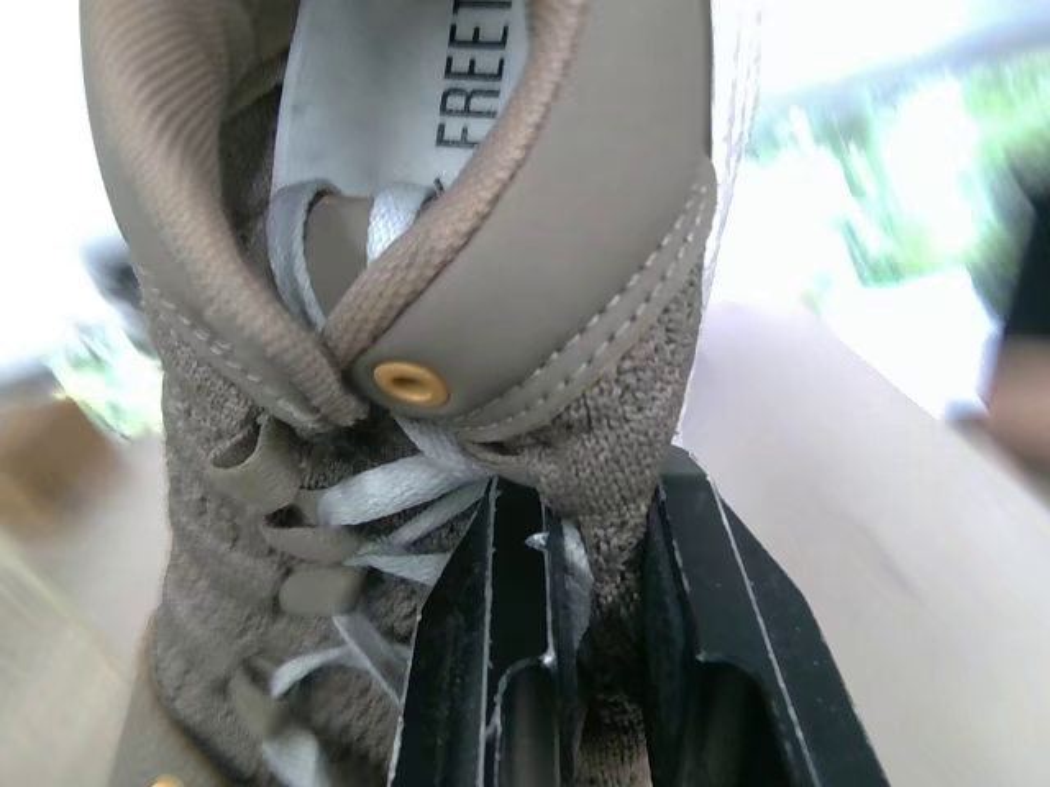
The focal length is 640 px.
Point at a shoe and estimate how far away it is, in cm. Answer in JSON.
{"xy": [501, 236], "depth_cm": 5.6}
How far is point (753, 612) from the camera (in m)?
0.061
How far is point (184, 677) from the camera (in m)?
0.100
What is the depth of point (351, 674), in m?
0.091
